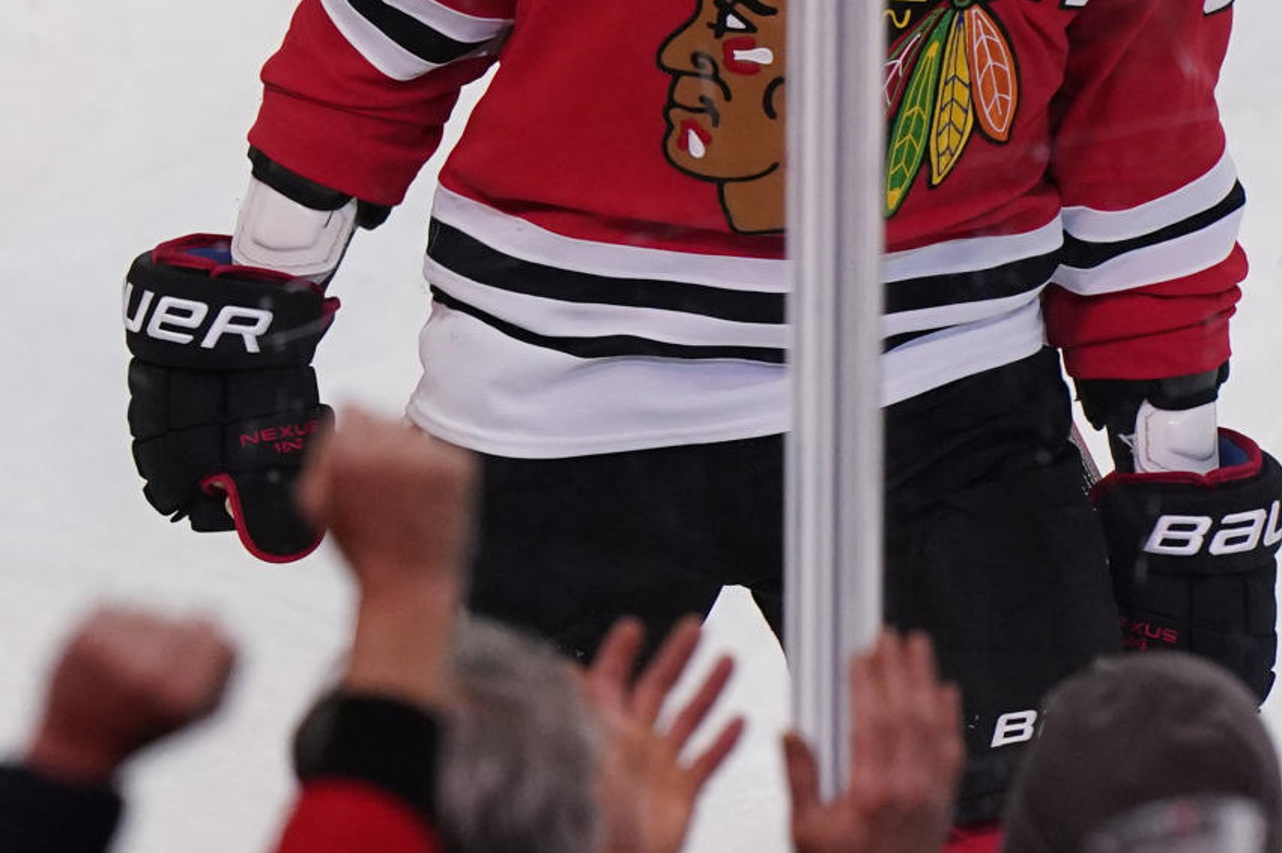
**Depth of the black hockey pants @ (944, 544) from the viewer? Reply in plain English.**
I'd estimate 4.09 metres.

**Which of these is closer to the viewer: the metal glass support post @ (840, 21) or point (1123, 24)? Reply in plain English.**
It looks like the metal glass support post @ (840, 21) is nearer.

**Give me the depth of the black hockey glove @ (226, 391). Reply in plain English.**
Somewhere near 4.18 metres.

**I want the depth gap: how far behind point (955, 526) is point (72, 380)? Reply in plain English.**
My estimate is 0.94 metres.

**Is the hockey player @ (680, 99) out past 9 metres from the camera? Answer yes or no.**
No.

